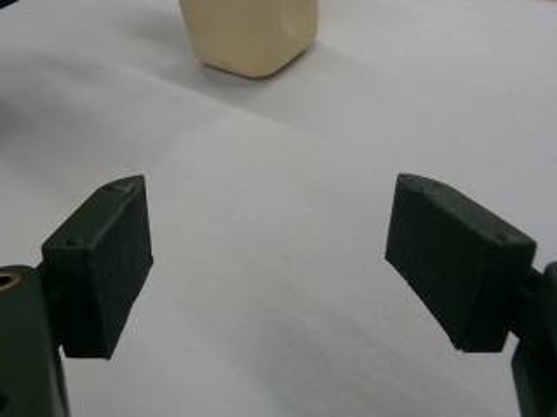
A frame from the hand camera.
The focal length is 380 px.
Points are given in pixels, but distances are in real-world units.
d(point column 378, row 310, point column 108, row 207):
118mm.
point column 371, row 216 to point column 293, row 103 dist:
109mm.
farthest of point column 293, row 103 and point column 528, row 252:
Point column 293, row 103.
point column 249, row 381 distance from lens:
144mm.
farther of point column 371, row 216 and point column 378, row 310:
Point column 371, row 216.
front-most of point column 108, row 207, point column 441, row 384:
Point column 108, row 207.
